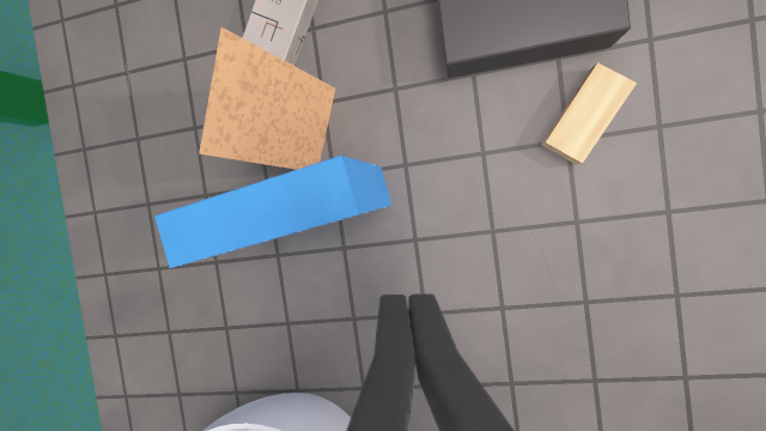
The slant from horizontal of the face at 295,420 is 85°.
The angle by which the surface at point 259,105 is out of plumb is 15°.
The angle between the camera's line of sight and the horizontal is 78°.
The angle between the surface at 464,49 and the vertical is 90°.
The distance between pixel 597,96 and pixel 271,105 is 159 mm.
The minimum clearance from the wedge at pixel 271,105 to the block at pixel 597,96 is 120 mm.
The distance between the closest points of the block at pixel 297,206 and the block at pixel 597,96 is 87 mm.
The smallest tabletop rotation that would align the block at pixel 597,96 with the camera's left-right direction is 59°.
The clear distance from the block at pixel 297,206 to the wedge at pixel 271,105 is 7 mm.
